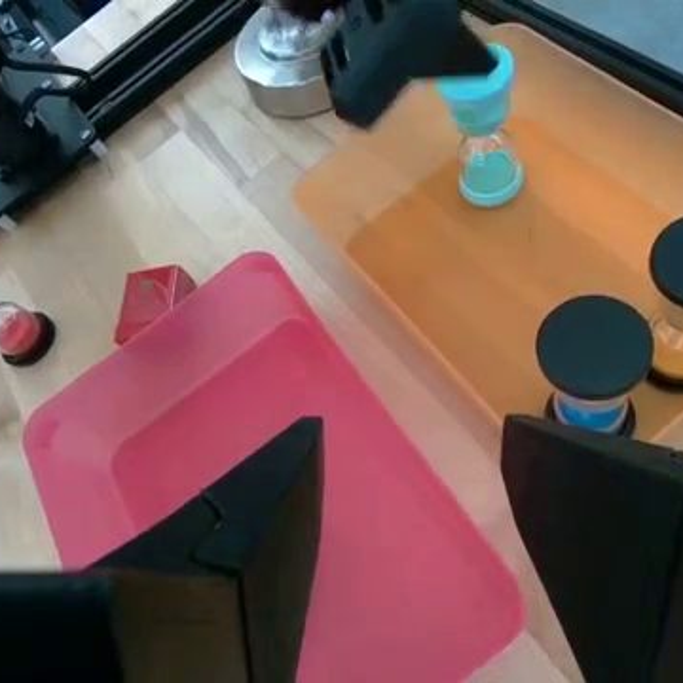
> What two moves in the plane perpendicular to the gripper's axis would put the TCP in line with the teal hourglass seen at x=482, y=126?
0.056m to the right and 0.048m up
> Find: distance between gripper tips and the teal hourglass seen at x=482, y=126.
0.292m
